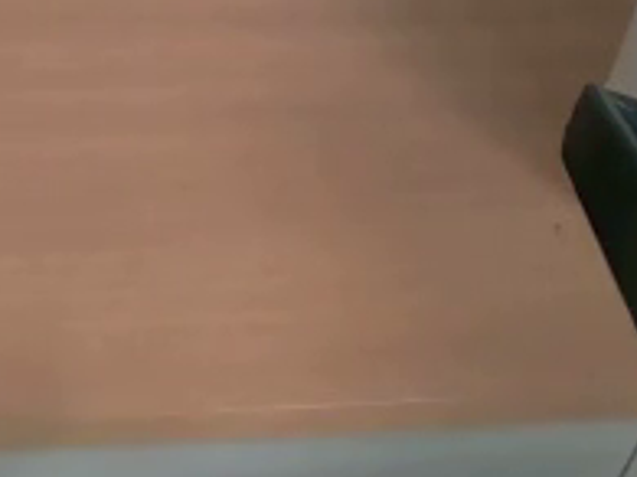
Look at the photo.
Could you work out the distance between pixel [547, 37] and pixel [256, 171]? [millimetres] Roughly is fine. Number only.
199
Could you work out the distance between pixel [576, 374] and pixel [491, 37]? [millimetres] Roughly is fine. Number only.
226
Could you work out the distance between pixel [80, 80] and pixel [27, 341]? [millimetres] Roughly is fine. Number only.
169
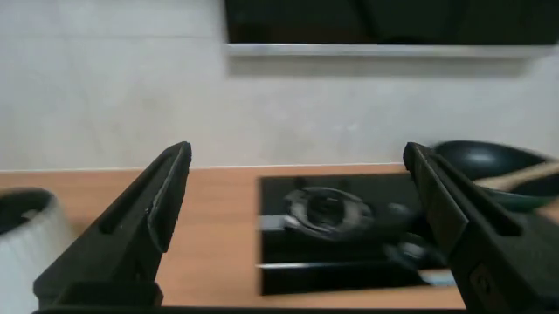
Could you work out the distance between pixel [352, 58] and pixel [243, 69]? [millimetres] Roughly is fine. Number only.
322
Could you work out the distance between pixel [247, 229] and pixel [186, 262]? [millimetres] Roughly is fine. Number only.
157
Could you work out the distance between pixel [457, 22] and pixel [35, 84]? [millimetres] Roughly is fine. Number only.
1148
